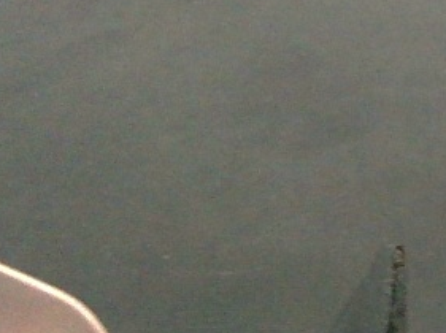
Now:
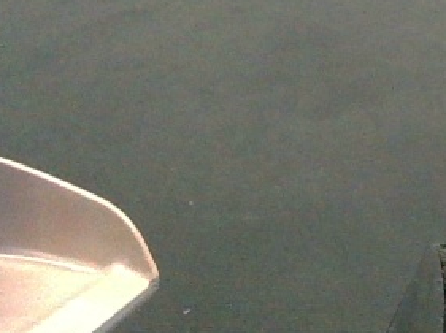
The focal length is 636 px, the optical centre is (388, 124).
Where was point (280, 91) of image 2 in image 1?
[260, 124]
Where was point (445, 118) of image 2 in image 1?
[430, 153]
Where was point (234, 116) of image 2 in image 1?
[212, 154]
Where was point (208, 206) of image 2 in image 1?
[184, 261]
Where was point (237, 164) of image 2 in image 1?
[214, 210]
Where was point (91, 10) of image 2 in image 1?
[65, 31]
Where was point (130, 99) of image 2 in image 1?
[104, 134]
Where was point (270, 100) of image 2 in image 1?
[250, 135]
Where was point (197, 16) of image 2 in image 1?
[175, 37]
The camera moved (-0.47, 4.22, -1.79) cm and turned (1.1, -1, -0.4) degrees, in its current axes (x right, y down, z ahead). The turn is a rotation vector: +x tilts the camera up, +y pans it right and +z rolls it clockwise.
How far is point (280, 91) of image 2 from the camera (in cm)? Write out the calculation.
In image 1: (260, 124)
Lens distortion: small
Without the rotation = (260, 124) rotated by (-1.1, 1, 0.4) degrees = (271, 135)
Disparity in y = 135 − 91 = 44 px
Pixels from centre = 135 − 124 = 11 px
Depth = (focal length × move down − pixels from centre × move ahead) / disparity = (636 × 4.22 − 11 × (-1.79)) / 44 = (2683.92 − (-19.69)) / 44 = 2703.61 / 44 = 61.4 cm
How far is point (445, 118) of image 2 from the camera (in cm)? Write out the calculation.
In image 1: (430, 153)
Lens distortion: small
Without the rotation = (430, 153) rotated by (-1.1, 1, 0.4) degrees = (441, 166)
Disparity in y = 166 − 118 = 48 px
Pixels from centre = 166 − 124 = 42 px
Depth = (focal length × move down − pixels from centre × move ahead) / disparity = (636 × 4.22 − 42 × (-1.79)) / 48 = (2683.92 − (-75.18)) / 48 = 2759.1 / 48 = 57.5 cm
